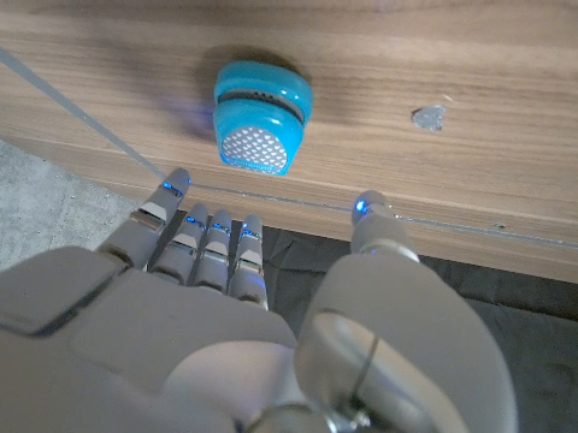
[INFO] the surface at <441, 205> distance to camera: 29 centimeters
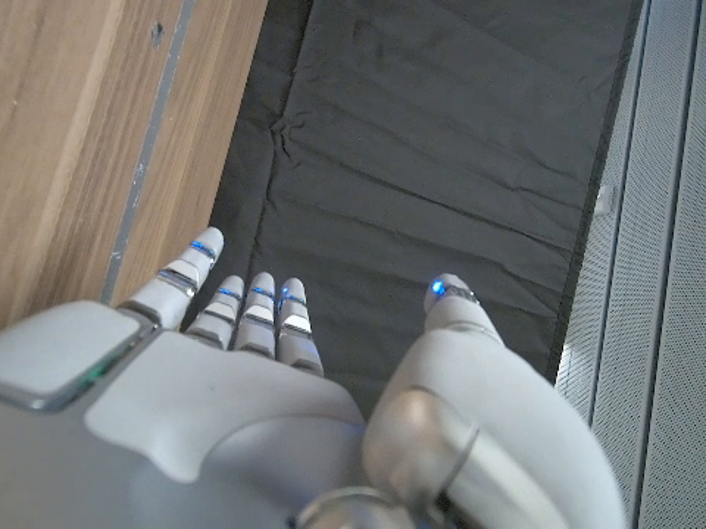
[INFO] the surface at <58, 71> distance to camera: 13 centimeters
